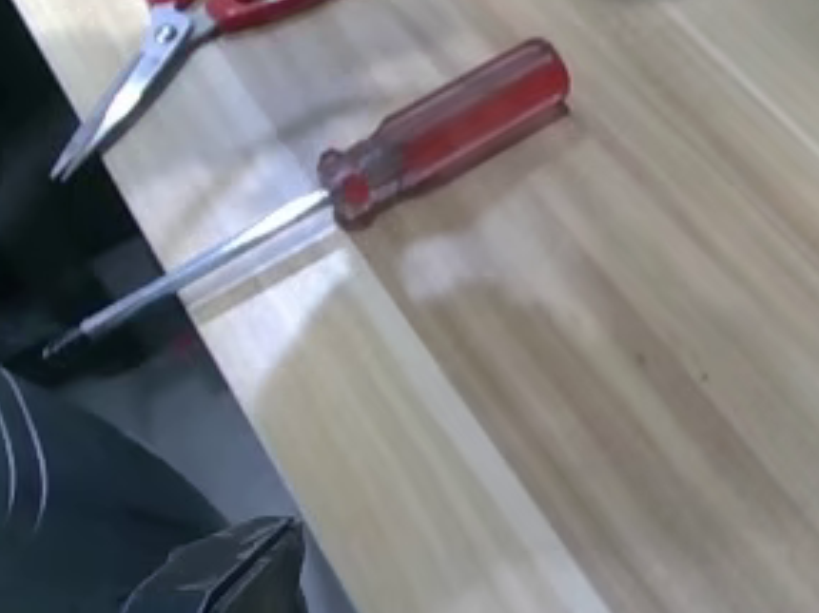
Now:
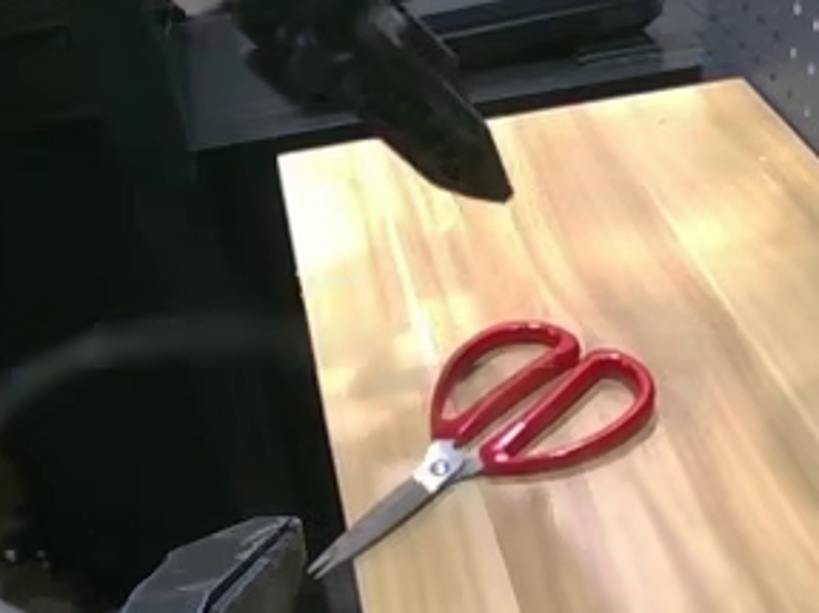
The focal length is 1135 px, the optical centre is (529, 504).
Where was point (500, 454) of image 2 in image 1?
[232, 5]
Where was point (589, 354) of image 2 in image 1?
out of view
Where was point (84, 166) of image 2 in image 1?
out of view
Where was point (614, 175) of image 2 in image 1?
out of view
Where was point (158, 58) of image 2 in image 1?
out of view
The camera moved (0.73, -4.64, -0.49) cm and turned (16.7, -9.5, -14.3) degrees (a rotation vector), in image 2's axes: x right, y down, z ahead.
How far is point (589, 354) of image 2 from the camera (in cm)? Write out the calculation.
Same point in image 1: out of view, so can't triangulate
Depth by eye ~ 48.9 cm
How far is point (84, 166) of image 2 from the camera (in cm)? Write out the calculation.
Same point in image 1: out of view, so can't triangulate
Depth by eye ~ 85.6 cm
